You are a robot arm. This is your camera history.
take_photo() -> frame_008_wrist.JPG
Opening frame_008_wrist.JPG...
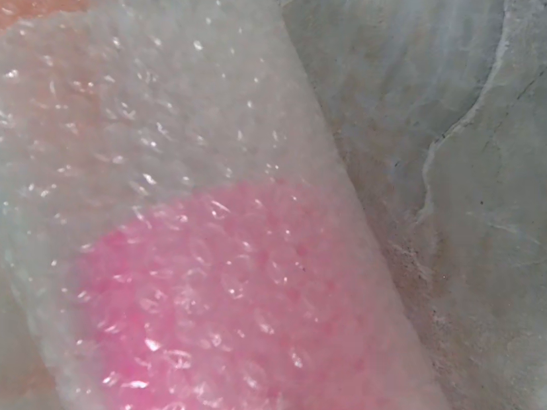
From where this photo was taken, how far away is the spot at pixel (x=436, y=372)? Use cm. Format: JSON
{"estimate_cm": 14.4}
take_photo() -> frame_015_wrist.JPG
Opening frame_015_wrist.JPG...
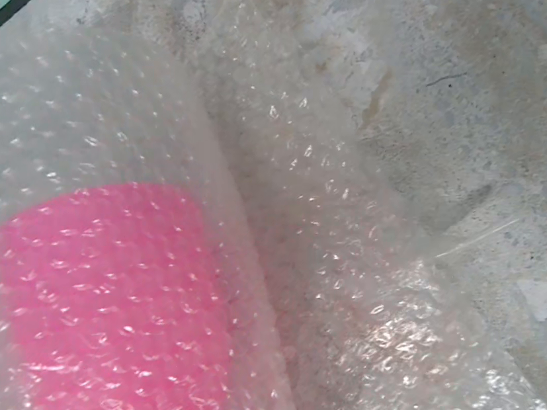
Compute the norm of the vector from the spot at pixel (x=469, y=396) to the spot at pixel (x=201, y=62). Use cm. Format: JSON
{"estimate_cm": 21.3}
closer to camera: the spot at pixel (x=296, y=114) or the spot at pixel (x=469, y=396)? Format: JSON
{"estimate": "spot at pixel (x=469, y=396)"}
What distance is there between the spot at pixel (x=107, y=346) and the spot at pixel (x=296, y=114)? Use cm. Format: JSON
{"estimate_cm": 14.8}
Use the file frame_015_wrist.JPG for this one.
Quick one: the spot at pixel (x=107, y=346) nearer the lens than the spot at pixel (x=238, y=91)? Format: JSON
{"estimate": true}
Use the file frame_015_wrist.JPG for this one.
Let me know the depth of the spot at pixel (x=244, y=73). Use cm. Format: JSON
{"estimate_cm": 25.3}
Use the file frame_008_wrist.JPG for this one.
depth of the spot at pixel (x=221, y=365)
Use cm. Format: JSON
{"estimate_cm": 10.8}
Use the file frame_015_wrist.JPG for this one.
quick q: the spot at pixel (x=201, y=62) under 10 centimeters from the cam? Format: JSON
{"estimate": false}
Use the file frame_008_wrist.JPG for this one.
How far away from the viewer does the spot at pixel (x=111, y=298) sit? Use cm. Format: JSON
{"estimate_cm": 11.1}
